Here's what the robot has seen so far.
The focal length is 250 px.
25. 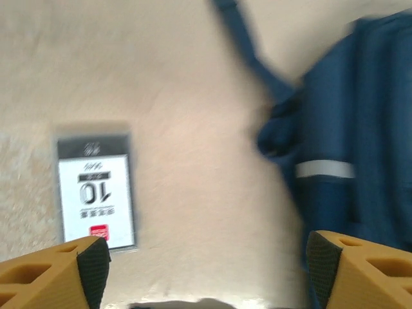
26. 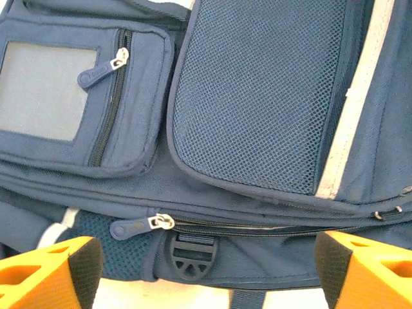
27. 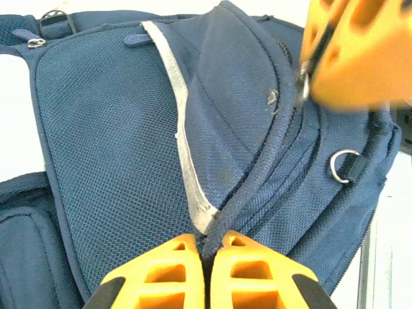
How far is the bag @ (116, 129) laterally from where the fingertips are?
0.056 m left
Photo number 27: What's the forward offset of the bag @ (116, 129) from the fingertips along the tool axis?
0.077 m
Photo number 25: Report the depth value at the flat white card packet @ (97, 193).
0.178 m
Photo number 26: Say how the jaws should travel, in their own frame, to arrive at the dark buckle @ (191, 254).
0.009 m left, 0.059 m down, 0.048 m forward
